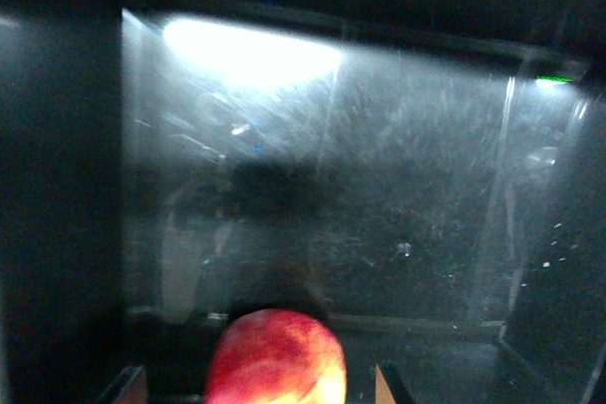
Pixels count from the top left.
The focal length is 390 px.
the apple depth value: 17.2 centimetres
offset from gripper axis to the apple: right 0.6 centimetres and down 0.6 centimetres
